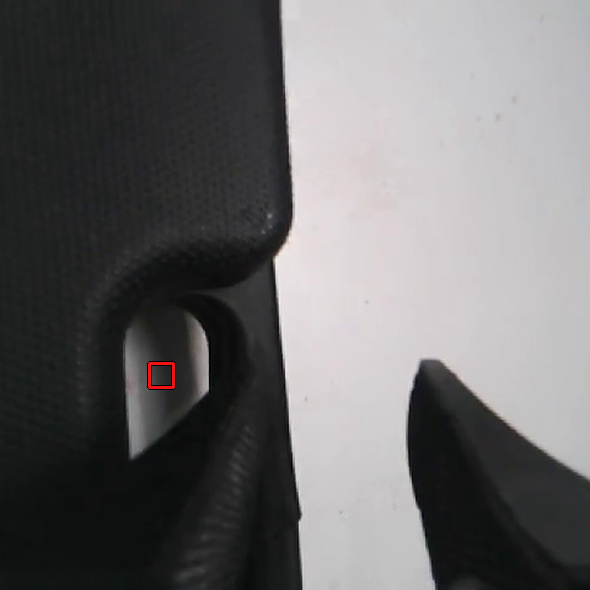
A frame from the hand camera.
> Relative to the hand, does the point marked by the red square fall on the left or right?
left
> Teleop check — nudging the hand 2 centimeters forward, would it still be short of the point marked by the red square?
yes
